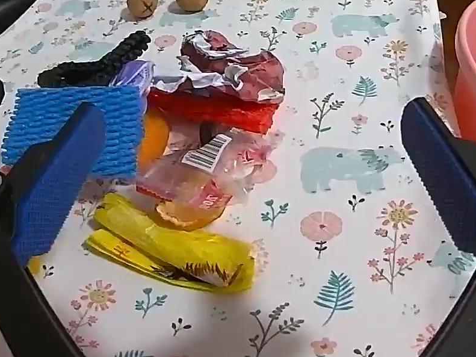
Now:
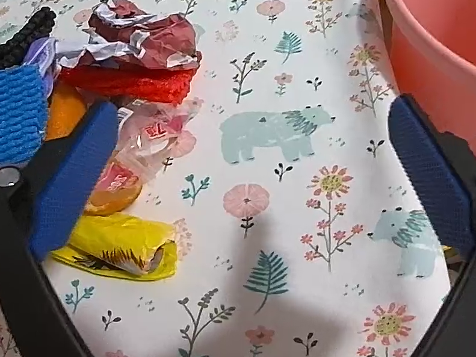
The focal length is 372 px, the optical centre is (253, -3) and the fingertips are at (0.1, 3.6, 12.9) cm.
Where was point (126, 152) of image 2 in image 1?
[223, 175]
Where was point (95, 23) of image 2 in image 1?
[189, 51]
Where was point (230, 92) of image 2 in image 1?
[310, 128]
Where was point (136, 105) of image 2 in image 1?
[233, 133]
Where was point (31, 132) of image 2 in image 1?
[129, 148]
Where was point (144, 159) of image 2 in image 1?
[238, 182]
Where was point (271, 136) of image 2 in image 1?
[347, 170]
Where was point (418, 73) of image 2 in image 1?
out of view
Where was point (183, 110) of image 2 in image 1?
[267, 140]
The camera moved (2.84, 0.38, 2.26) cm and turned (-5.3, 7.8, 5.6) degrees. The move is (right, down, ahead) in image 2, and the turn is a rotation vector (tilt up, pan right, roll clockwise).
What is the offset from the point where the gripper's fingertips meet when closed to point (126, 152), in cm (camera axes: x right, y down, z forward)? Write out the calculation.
Same point in image 1: (223, 175)
Lens distortion: too large to triangulate
Depth ~ 15.6 cm
Right of the camera ~ -6.0 cm
Down from the camera ~ 7.2 cm
Offset = (right, down, depth) - fingertips = (-6.0, 7.2, 15.6) - (0.1, 3.6, 12.9) = (-6.1, 3.6, 2.7) cm
Between the fingers? no
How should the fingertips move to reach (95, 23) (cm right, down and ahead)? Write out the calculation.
Same point in image 1: (189, 51)
Lens distortion: too large to triangulate
Depth ~ 23.4 cm
Right of the camera ~ -10.6 cm
Down from the camera ~ 1.7 cm
Offset = (right, down, depth) - fingertips = (-10.6, 1.7, 23.4) - (0.1, 3.6, 12.9) = (-10.7, -1.9, 10.5) cm
Between the fingers? no
